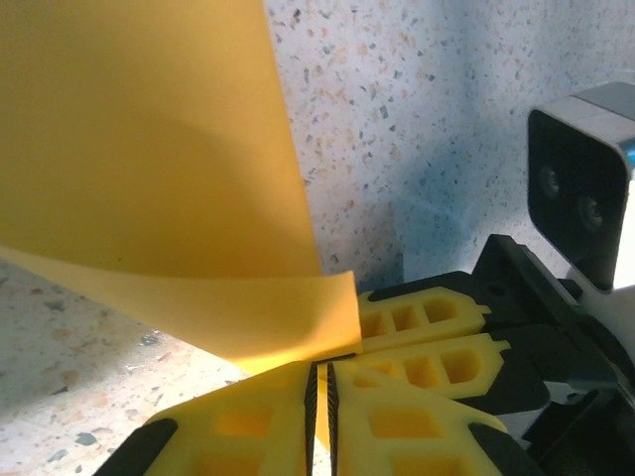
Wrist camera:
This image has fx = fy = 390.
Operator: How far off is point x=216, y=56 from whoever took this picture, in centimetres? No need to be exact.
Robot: roughly 8 centimetres
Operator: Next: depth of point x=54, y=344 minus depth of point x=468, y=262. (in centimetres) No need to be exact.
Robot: roughly -13 centimetres
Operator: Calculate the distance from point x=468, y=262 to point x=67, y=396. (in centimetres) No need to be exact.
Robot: roughly 19 centimetres
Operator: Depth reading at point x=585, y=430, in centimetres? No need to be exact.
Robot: roughly 11 centimetres
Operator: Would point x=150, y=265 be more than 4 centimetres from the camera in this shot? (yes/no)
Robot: yes
